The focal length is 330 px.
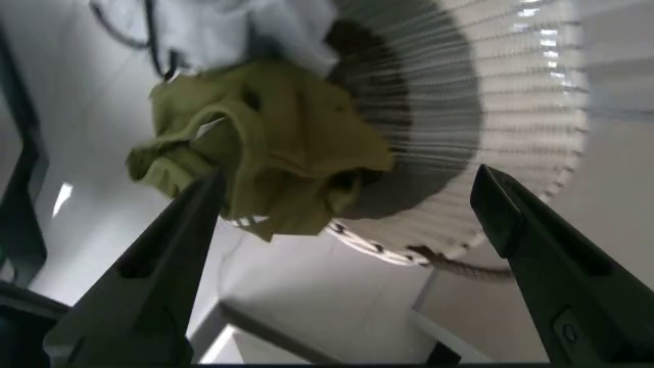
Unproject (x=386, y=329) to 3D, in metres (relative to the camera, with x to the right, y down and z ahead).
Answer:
(0.192, 0.449, 1.010)

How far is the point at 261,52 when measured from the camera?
21.8 centimetres

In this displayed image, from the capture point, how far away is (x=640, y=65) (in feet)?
3.11

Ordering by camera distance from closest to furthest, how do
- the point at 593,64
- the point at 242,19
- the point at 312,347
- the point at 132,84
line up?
the point at 242,19, the point at 132,84, the point at 312,347, the point at 593,64

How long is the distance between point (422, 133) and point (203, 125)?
0.54 meters

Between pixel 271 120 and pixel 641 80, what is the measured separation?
1.28 m

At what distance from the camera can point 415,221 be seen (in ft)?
1.43

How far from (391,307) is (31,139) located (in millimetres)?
943

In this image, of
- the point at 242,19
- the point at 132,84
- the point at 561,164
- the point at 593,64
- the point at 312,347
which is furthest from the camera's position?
the point at 593,64

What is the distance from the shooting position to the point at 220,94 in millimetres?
212

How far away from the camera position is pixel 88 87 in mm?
538

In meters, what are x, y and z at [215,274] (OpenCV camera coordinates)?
(-0.236, 0.195, 0.709)

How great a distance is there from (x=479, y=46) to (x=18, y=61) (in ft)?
2.30

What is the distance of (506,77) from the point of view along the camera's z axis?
50.2cm

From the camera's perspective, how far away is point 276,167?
206 millimetres

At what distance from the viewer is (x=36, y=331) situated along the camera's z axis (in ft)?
0.61

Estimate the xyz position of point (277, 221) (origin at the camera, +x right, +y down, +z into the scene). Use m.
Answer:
(-0.034, 0.027, 0.239)

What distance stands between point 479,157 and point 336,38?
0.34 meters

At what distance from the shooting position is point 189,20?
0.20 metres

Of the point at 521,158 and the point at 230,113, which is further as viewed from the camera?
the point at 521,158

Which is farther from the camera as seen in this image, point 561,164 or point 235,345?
point 235,345

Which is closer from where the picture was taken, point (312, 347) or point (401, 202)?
point (401, 202)
